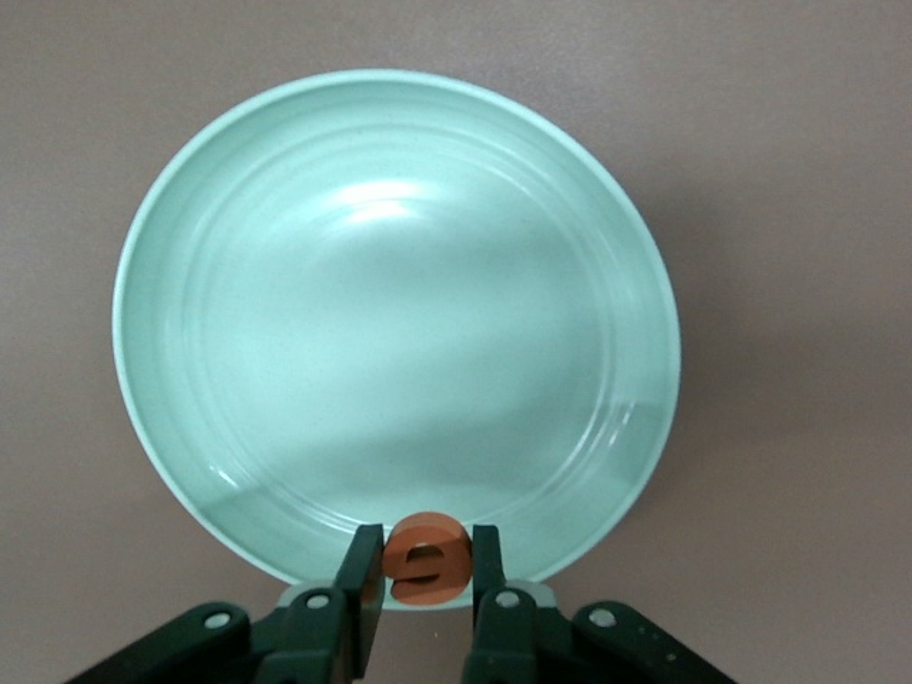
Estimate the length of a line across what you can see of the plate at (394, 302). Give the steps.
Physical span ≈ 19.0 cm
Edges: (113, 328), (676, 322)
Span in the image = √((676 - 113)² + (328 - 322)²) = 563 px
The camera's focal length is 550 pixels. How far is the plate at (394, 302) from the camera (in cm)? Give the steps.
Distance from the camera = focal length · physical span / span in the image = 550 · 19.0 / 563 = 18.6 cm
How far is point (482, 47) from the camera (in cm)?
18.0
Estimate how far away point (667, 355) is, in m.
0.18
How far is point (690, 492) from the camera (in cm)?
22.4
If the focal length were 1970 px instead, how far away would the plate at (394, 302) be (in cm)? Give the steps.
Distance from the camera = focal length · physical span / span in the image = 1970 · 19.0 / 563 = 66.5 cm
